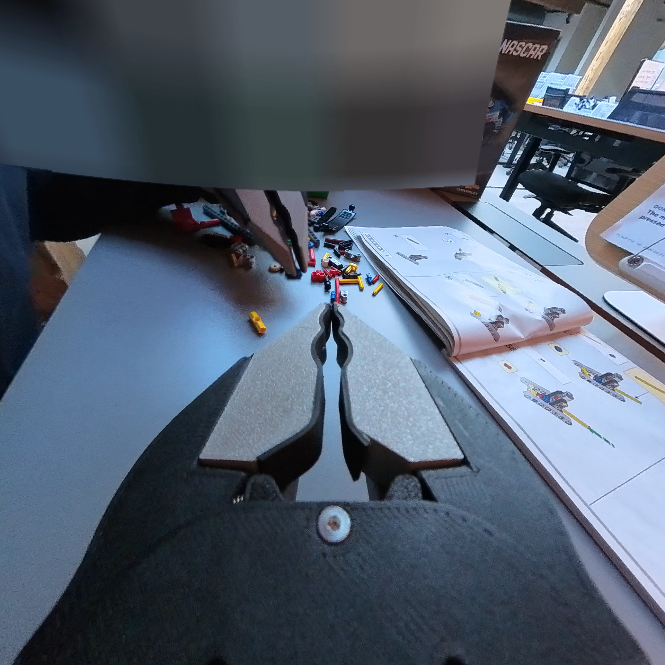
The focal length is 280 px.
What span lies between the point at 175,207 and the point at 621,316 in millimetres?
620

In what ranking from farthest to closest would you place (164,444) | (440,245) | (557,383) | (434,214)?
(434,214)
(440,245)
(557,383)
(164,444)

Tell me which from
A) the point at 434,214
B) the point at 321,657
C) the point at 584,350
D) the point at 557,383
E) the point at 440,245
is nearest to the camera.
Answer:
the point at 321,657

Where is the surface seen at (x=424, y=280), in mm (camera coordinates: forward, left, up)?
(322, -106, 60)

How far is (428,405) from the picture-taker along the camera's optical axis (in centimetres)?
7.9

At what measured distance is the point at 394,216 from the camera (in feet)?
1.62

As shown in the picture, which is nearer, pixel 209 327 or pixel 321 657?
pixel 321 657

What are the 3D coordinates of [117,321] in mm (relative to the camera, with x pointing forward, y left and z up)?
(239, 184, 9)

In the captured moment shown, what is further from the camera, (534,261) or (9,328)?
(534,261)

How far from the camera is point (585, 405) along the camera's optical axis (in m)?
0.23

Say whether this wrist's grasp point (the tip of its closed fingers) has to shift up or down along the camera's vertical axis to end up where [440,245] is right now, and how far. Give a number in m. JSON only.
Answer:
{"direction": "up", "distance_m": 0.117}

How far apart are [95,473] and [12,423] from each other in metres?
0.07

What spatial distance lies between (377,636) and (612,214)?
0.47 metres

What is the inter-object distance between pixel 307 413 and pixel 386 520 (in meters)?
0.03

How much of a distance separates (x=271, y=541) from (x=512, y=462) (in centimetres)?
5.5

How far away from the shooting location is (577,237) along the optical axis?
7.814 ft

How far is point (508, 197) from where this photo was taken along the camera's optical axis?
219.1 centimetres

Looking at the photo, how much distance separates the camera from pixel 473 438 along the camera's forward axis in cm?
7.0

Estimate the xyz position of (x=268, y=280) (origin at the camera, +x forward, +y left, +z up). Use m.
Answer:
(0.311, 0.071, 0.059)

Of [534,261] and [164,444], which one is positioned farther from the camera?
[534,261]

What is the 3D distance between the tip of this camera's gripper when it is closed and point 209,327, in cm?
14.6

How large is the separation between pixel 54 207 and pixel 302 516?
0.45 meters

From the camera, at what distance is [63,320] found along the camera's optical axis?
23.2cm

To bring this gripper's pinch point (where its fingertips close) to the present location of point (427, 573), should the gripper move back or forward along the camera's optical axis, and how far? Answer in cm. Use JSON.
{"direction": "back", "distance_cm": 10.9}

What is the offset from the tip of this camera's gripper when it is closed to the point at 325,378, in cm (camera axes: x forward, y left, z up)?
(7.4, 0.5, -5.1)

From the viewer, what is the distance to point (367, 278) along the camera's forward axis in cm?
33.5

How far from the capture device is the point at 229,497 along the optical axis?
0.06 m
